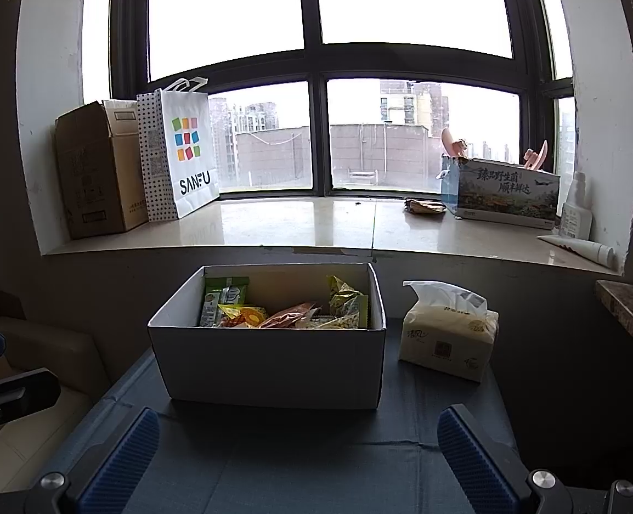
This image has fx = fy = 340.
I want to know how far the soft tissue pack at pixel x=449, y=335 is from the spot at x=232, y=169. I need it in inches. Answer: about 39.4 inches
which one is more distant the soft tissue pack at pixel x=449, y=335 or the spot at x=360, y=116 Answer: the spot at x=360, y=116
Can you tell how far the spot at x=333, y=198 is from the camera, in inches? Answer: about 42.1 inches
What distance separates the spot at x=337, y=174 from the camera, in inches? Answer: about 44.7 inches
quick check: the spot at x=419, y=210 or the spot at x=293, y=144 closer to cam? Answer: the spot at x=419, y=210
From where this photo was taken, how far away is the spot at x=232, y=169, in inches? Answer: about 46.9 inches
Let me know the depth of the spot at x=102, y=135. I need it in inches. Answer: about 29.3 inches
